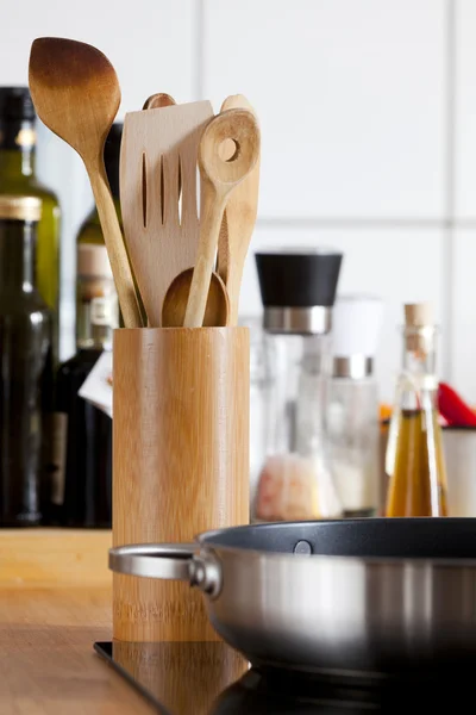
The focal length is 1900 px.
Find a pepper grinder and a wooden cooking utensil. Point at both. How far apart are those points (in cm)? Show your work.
Pepper grinder: at (296, 384), depth ≈ 158.2 cm
Wooden cooking utensil: at (86, 128), depth ≈ 105.7 cm
Difference across the image ≈ 20.0 cm
Depth difference = 158.2 − 105.7 = 52.5 cm
Distance = √(difference across the image² + depth difference²) = √(20.0² + 52.5²) = 56.2 cm
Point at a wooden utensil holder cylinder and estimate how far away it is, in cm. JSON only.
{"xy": [176, 461], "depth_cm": 103.2}
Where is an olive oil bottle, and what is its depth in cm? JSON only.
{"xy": [417, 426], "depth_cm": 145.5}
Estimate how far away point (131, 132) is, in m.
1.05
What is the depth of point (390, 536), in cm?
102.1
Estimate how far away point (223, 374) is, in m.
1.04
